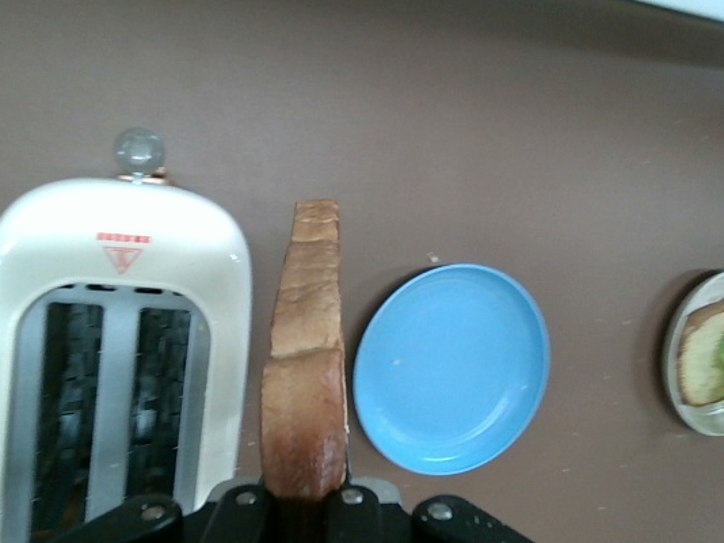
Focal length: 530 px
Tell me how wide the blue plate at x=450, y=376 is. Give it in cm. 19.7 centimeters, roughly.
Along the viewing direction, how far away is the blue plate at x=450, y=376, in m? Maybe 0.500 meters.
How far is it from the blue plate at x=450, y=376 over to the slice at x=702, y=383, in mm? roughly 318 millimeters
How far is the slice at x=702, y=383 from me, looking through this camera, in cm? Depth: 58.8 centimeters.
